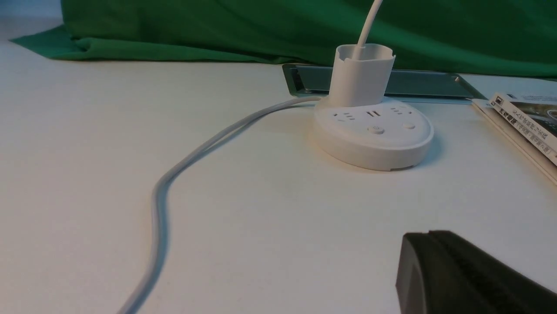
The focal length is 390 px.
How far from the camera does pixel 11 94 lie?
41.8 centimetres

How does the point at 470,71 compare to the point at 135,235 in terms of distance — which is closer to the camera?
the point at 135,235

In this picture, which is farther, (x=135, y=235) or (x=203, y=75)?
(x=203, y=75)

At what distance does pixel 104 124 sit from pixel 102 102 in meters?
0.047

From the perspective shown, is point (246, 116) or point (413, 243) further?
point (246, 116)

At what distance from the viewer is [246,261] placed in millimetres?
267

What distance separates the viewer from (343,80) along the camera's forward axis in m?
0.402

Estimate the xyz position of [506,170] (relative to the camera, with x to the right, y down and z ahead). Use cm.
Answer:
(22.9, 0.8, 39.9)

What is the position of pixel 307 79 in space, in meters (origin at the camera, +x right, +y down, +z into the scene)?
(0.037, -0.111, 0.528)

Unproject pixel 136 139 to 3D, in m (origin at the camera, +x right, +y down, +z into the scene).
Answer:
(-0.136, -0.021, 0.375)

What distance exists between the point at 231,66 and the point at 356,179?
0.278 metres

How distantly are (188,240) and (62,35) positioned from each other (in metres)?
0.449

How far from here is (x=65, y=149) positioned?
0.350 metres

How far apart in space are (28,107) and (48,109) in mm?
20

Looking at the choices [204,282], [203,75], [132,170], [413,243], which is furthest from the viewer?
[203,75]

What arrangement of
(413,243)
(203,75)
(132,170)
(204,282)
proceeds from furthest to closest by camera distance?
(203,75) > (132,170) > (204,282) > (413,243)

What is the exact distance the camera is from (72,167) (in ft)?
1.083

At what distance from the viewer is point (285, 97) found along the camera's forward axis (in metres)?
0.486

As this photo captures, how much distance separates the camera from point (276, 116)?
442 millimetres

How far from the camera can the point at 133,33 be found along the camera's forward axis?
53.4 cm

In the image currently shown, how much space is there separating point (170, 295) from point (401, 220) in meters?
0.186

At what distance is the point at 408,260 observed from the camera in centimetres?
10.4

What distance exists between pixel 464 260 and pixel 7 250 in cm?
27.2
